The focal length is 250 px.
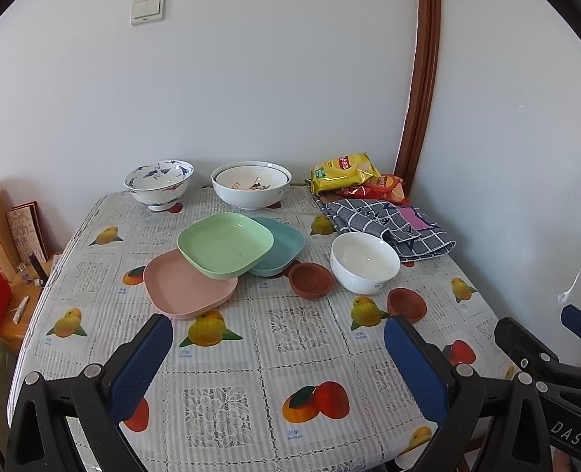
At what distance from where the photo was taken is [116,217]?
0.520 metres

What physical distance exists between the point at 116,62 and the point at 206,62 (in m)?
0.257

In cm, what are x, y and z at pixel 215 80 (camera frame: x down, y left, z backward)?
(-41.0, 19.2, -55.2)

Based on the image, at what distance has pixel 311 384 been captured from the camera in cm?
28.1

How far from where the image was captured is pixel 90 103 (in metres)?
0.466

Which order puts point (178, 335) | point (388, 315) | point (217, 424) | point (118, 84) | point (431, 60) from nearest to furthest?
1. point (217, 424)
2. point (178, 335)
3. point (388, 315)
4. point (118, 84)
5. point (431, 60)

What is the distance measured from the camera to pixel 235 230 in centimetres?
45.4

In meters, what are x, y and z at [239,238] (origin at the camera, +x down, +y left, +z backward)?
(0.005, 0.089, -0.443)

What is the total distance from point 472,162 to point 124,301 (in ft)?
2.836

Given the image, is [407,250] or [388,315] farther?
[407,250]

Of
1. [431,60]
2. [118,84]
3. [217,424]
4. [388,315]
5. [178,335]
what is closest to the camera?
[217,424]

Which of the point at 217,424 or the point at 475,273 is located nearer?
the point at 217,424

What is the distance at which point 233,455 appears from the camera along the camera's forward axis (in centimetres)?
19.3

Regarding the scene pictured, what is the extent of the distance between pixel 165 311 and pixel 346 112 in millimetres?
700

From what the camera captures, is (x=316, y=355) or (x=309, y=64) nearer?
(x=316, y=355)

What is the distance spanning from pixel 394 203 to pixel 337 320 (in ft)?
1.325

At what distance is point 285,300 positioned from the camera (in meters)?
0.392

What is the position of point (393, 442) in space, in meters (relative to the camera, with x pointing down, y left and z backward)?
(0.249, -0.131, -0.214)

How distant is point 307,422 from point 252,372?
0.312 ft

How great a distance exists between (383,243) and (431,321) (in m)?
0.169

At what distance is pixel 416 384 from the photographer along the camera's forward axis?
0.245ft

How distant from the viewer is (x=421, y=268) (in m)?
0.486

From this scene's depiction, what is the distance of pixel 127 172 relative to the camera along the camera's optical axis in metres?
0.611
